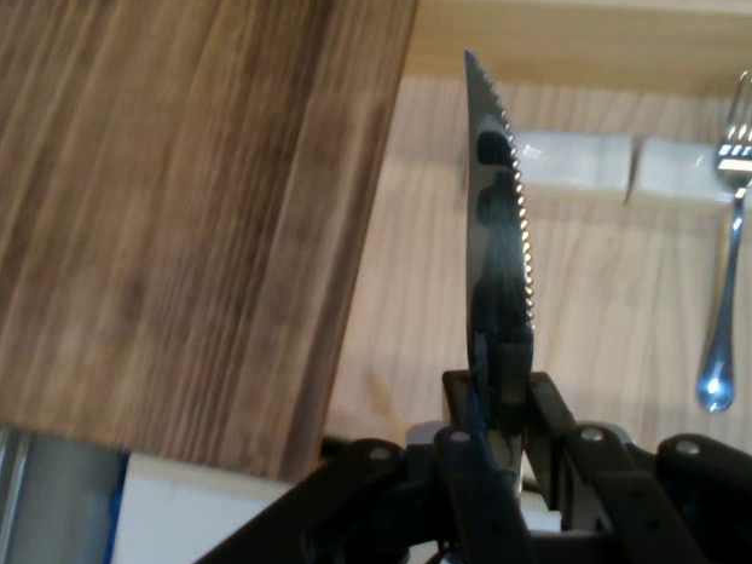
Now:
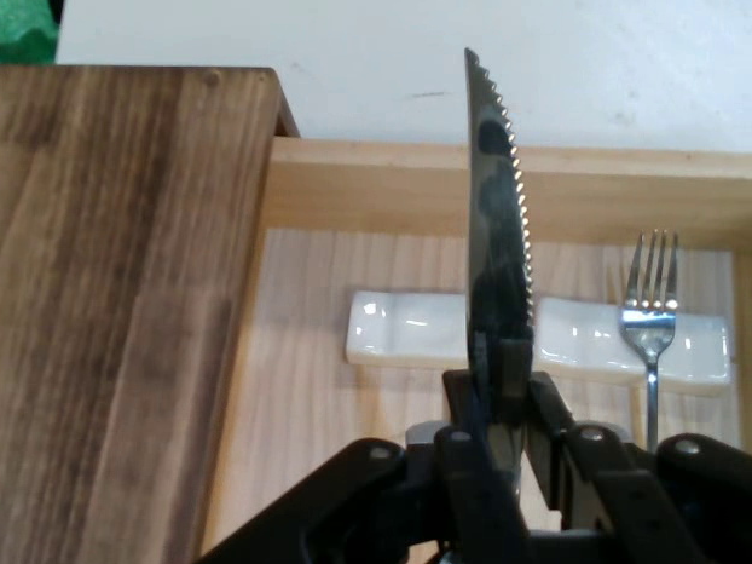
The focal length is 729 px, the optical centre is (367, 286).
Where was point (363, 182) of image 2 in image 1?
[498, 21]
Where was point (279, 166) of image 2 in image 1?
[428, 2]
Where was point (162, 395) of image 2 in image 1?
[328, 174]
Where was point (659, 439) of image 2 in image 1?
[740, 264]
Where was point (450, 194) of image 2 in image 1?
[574, 36]
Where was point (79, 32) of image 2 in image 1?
out of view
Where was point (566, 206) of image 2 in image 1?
[678, 51]
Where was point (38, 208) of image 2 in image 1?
[229, 27]
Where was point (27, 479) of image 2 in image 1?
[222, 230]
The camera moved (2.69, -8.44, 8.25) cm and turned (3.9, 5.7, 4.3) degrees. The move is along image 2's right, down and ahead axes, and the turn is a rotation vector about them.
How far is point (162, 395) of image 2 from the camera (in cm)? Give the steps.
Match in image 1: (328, 174)
Lens distortion: small
Without the rotation = (328, 174) rotated by (-3.9, -5.7, -4.3) degrees = (249, 229)
Shift in y = 229 − 395 = -166 px
Pixels from centre = 229 − 286 = -57 px
Depth = (focal length × move down − pixels from centre × move ahead) ÷ shift = (729 × (-8.44) − (-57) × 8.25) ÷ (-166) = (-6152.76 − (-470.25)) ÷ (-166) = -5682.51 ÷ (-166) = 34.2 cm
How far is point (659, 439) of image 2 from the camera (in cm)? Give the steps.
Match in image 1: (740, 264)
Lens distortion: small
Without the rotation = (740, 264) rotated by (-3.9, -5.7, -4.3) degrees = (652, 289)
Shift in y = 289 − 439 = -150 px
Pixels from centre = 289 − 286 = 3 px
Depth = (focal length × move down − pixels from centre × move ahead) ÷ shift = (729 × (-8.44) − 3 × 8.25) ÷ (-150) = (-6152.76 − 24.75) ÷ (-150) = -6177.51 ÷ (-150) = 41.2 cm
